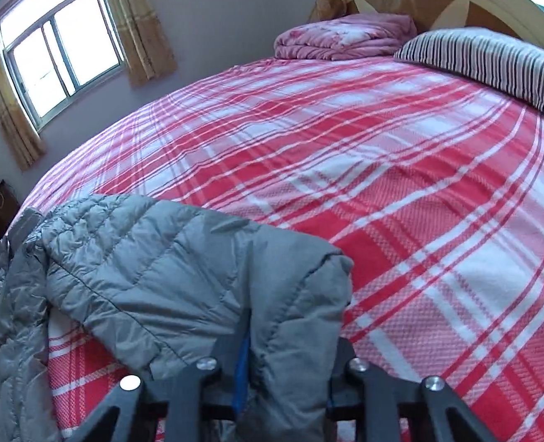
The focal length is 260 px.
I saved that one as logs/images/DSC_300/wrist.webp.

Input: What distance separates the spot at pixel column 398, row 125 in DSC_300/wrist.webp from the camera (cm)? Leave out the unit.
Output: 33.4
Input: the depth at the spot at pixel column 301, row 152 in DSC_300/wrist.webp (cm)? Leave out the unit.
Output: 31.8
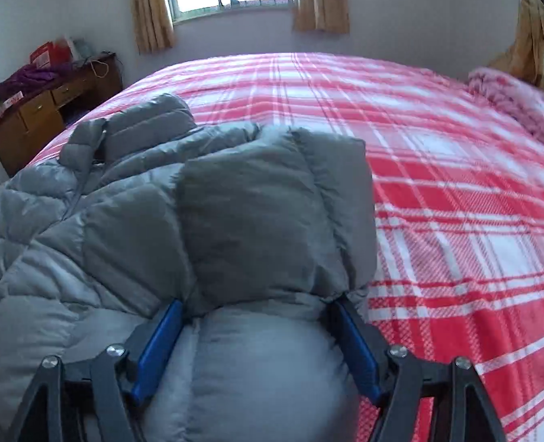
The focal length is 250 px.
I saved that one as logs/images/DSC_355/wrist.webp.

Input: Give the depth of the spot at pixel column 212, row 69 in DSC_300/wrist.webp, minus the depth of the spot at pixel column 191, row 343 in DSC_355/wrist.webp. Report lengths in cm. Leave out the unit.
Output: 177.3
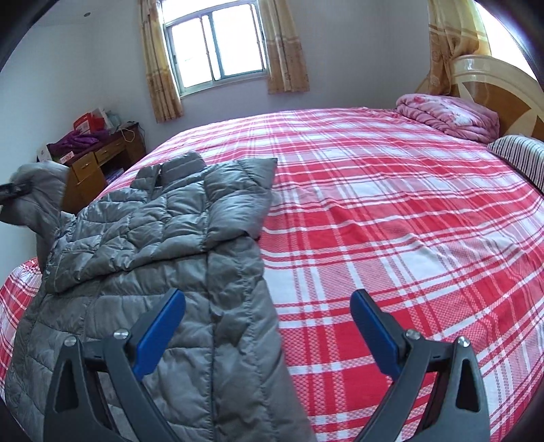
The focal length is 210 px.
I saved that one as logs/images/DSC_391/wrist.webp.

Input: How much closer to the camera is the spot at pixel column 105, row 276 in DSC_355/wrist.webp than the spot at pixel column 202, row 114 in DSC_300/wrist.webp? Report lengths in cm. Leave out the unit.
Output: 49.0
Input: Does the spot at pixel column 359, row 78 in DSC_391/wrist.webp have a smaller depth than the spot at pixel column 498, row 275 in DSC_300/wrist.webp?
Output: no
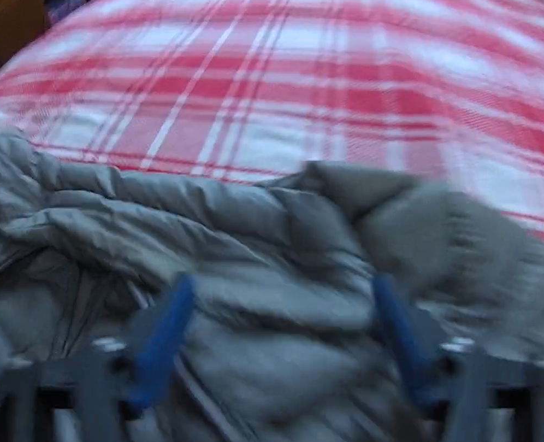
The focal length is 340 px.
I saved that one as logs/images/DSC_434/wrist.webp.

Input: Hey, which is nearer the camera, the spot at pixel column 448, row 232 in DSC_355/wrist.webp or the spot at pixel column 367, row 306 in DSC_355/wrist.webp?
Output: spot at pixel column 367, row 306 in DSC_355/wrist.webp
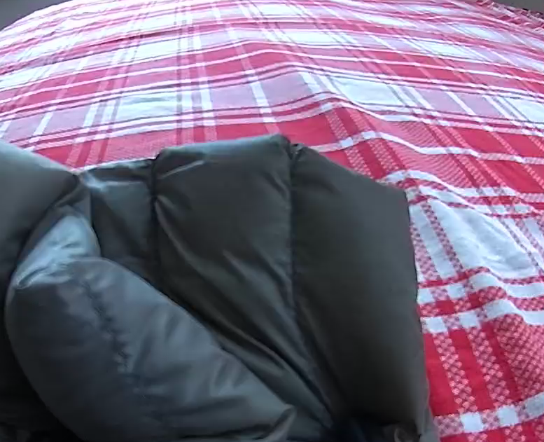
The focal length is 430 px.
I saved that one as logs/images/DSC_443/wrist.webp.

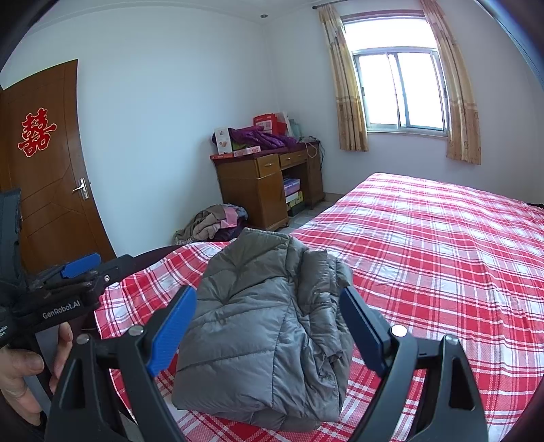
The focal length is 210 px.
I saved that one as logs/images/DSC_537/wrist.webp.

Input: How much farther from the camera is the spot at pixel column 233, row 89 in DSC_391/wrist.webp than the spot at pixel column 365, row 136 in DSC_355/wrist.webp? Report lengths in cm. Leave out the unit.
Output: 143.0
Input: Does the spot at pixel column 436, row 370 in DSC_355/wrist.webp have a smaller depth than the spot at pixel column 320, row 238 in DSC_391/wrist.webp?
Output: yes
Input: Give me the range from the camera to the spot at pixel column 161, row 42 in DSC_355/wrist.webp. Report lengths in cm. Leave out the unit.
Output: 143.1
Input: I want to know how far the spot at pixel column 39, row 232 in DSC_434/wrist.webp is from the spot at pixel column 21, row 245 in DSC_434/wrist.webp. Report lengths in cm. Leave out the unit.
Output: 2.1
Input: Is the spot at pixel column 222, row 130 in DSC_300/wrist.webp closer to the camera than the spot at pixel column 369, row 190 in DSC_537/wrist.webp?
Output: yes
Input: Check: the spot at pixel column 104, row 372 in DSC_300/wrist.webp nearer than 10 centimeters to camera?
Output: no
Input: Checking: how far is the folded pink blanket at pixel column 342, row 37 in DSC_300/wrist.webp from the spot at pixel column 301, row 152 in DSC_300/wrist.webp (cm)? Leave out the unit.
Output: 76.7
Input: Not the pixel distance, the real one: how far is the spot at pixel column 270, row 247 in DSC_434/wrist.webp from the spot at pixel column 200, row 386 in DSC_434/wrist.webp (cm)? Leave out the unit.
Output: 6.9
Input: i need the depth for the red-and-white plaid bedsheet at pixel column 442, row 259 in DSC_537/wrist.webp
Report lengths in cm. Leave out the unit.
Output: 39.7
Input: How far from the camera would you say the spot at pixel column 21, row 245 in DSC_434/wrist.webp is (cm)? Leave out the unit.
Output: 15.7
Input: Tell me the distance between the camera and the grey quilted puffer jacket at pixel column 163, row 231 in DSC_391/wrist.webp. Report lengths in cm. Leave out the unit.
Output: 25.3
